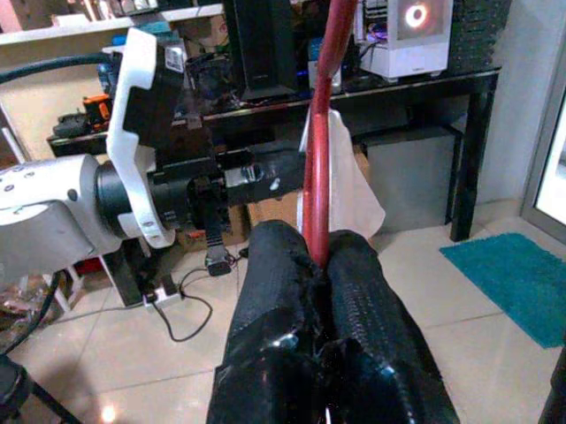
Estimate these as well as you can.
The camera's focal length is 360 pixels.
Of point <88, 390> and point <338, 276>, which lies nearer to the camera? point <338, 276>
What's the camera's distance to point <413, 60>? Give it in inches. about 41.9 inches
Say whether point <226, 117> sits closer to the lens than point <133, 135> does. Reply YES or NO. NO
